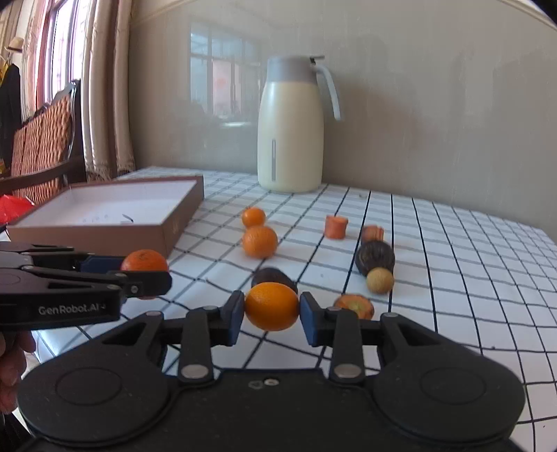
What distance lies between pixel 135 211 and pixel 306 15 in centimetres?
57.0

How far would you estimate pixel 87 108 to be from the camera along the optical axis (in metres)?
0.63

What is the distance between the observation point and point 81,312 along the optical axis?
101 mm

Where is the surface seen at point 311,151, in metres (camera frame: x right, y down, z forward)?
(0.073, -0.160, 0.470)

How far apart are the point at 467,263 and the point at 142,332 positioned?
1.204ft

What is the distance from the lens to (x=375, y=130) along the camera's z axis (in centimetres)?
49.9

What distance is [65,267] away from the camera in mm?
158

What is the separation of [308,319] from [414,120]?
530mm

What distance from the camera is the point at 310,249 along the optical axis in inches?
12.49

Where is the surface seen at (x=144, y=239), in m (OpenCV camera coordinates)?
(-0.150, 0.003, 0.278)

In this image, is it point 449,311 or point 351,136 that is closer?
point 449,311

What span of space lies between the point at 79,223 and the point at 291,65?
48.0 cm

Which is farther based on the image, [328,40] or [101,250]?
[328,40]

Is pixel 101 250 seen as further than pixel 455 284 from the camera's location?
Yes

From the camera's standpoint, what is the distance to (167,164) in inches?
30.27

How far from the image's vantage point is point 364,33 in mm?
409

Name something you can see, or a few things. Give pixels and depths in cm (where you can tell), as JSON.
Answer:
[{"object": "dark fruit", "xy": [270, 276]}, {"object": "checked tablecloth", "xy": [470, 278], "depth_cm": 24.8}]

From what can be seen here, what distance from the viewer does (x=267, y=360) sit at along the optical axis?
0.568ft
